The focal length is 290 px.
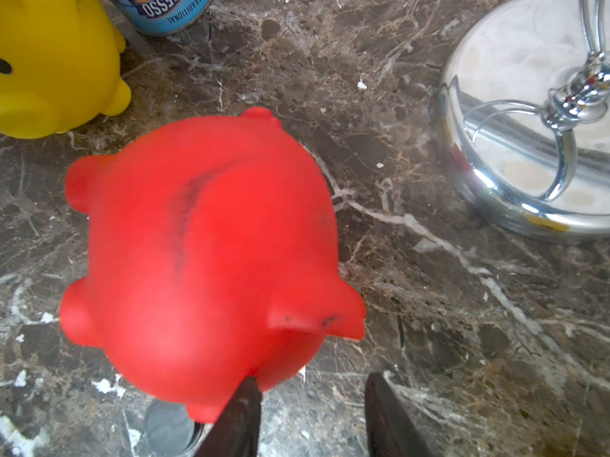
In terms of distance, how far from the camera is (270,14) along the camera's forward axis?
228 millimetres

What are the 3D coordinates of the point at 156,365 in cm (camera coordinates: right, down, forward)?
(-4.5, 3.9, 9.1)

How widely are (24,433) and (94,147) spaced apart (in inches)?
7.39

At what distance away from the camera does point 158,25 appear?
23.0 centimetres

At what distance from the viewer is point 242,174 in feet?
0.323

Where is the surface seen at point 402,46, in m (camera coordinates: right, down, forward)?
(0.069, -0.119, 0.204)

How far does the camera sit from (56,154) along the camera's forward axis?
0.235 metres

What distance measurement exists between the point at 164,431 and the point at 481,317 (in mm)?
194

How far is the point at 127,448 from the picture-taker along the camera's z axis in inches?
7.17

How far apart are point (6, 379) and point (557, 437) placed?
33.7 cm

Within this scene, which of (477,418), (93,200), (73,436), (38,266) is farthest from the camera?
(38,266)

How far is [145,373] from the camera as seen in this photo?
3.65 inches

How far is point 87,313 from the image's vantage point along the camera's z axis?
0.106 meters

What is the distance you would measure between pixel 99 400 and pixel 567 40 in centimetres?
34.8

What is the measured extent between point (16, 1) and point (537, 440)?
338mm

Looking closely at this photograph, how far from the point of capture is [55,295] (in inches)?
8.29

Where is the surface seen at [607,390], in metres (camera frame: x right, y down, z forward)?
(0.155, 0.078, 0.147)

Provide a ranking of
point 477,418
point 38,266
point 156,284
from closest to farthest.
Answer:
1. point 156,284
2. point 477,418
3. point 38,266

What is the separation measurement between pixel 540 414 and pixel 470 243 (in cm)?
8.8

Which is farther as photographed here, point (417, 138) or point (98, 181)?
point (417, 138)

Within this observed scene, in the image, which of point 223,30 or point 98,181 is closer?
point 98,181

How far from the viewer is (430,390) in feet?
0.527

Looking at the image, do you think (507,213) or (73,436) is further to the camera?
(73,436)
